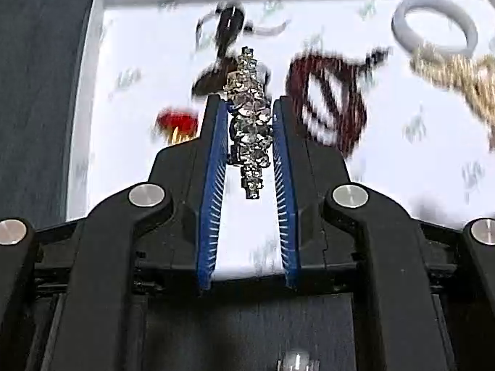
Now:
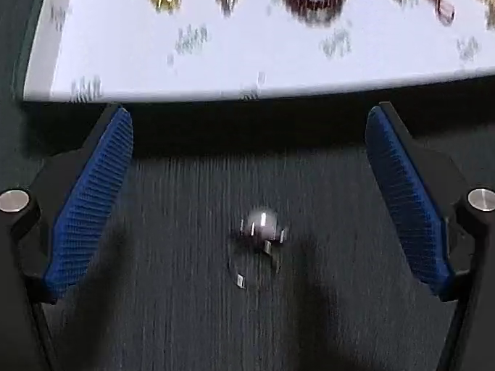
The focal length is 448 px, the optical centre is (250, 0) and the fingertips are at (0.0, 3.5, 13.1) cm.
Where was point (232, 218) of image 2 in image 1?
[268, 360]
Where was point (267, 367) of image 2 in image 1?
out of view
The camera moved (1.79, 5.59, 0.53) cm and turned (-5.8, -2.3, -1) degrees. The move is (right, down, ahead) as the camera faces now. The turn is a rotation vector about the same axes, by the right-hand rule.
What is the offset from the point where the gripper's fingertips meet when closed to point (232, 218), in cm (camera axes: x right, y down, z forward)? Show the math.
In image 1: (268, 360)
Lens distortion: too large to triangulate
Depth: about 15.8 cm
Right of the camera: about -0.7 cm
Down from the camera: about 8.4 cm
From the fingertips = (right, down, depth) - fingertips = (-0.7, 8.4, 15.8) - (0.0, 3.5, 13.1) = (-0.7, 4.9, 2.7) cm
Would the fingertips close on that exact spot? no
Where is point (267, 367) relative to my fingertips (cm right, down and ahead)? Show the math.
In image 1: out of view, so can't triangulate
Depth: about 11.7 cm
Right of the camera: about 0.6 cm
Down from the camera: about 12.8 cm
From the fingertips = (right, down, depth) - fingertips = (0.6, 12.8, 11.7) - (0.0, 3.5, 13.1) = (0.6, 9.3, -1.4) cm
Would the fingertips close on that exact spot? no
